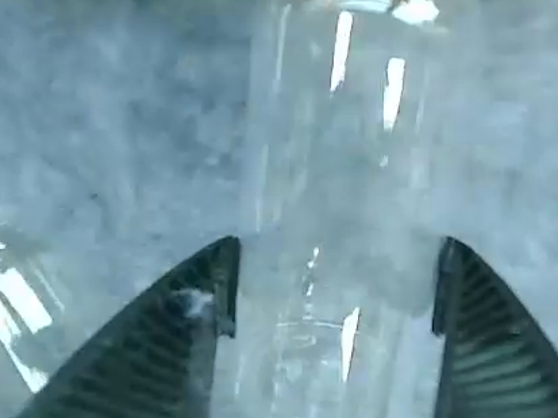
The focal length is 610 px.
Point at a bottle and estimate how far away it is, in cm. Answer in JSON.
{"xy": [366, 22], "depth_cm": 13.9}
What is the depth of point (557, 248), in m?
0.162
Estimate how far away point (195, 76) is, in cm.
15.9
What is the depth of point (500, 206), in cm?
16.1
